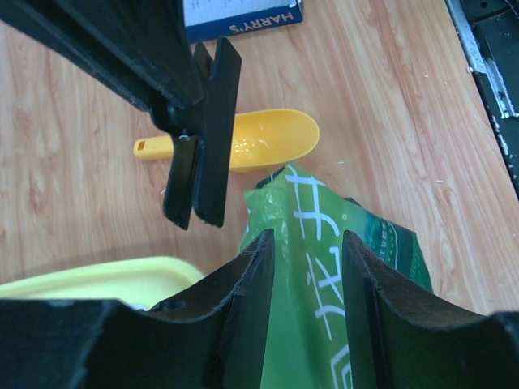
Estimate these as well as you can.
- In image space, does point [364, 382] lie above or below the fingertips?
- below
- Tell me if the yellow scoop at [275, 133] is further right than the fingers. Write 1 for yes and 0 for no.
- 0
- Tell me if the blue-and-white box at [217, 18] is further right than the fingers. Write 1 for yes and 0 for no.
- 0
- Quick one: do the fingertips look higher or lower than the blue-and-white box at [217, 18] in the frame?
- lower
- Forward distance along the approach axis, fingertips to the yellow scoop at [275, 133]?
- 19.2 centimeters
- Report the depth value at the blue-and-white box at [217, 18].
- 38.7 centimeters
